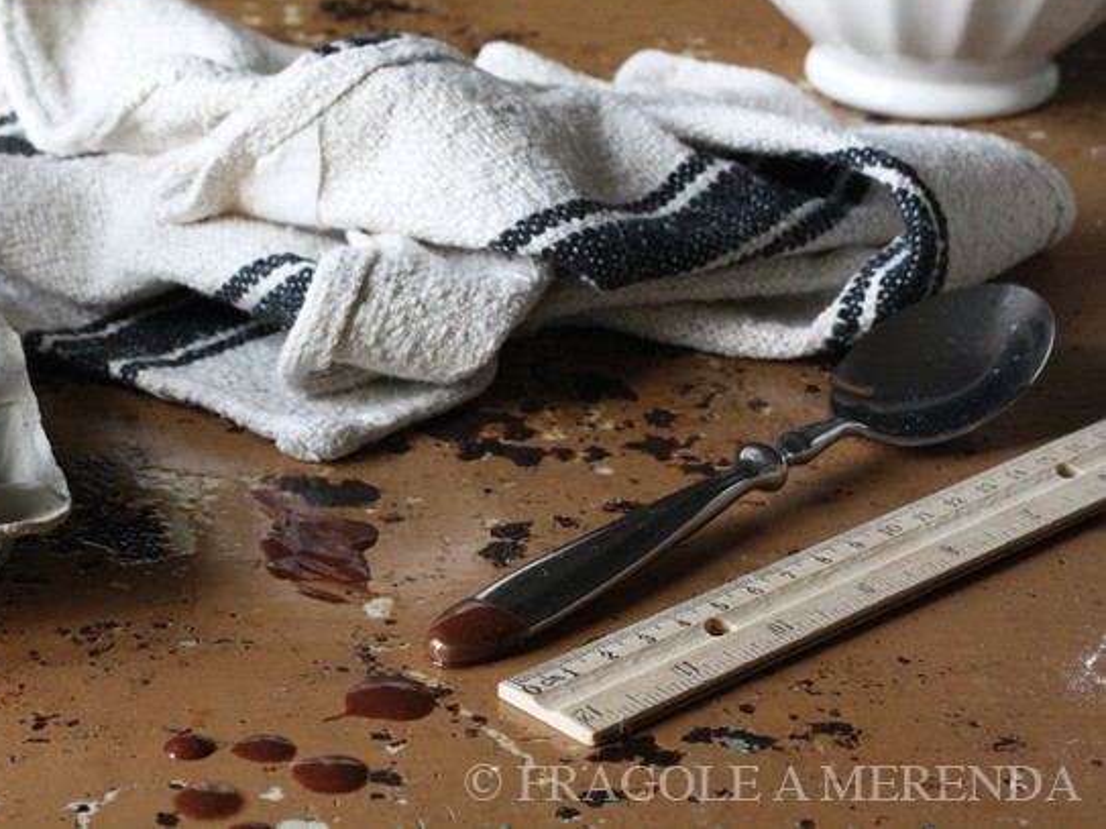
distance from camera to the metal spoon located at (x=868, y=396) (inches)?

The distance between the lens and the metal spoon located at (x=868, y=396) is 31.3 inches.

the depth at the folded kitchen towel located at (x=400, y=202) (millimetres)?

The camera is separated from the folded kitchen towel located at (x=400, y=202) by 811 millimetres.

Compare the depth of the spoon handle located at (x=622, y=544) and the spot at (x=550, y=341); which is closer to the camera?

In the depth comparison of the spoon handle located at (x=622, y=544) and the spot at (x=550, y=341), the closer one is the spoon handle located at (x=622, y=544).

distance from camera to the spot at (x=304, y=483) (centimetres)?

The estimated depth of the spot at (x=304, y=483) from the camera is 76.7 centimetres.

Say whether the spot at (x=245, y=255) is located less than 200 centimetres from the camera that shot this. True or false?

True.

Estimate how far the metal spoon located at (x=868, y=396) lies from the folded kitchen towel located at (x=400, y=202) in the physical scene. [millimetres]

The segment joining the folded kitchen towel located at (x=400, y=202) and the metal spoon located at (x=868, y=396) has a length of 135 millimetres.

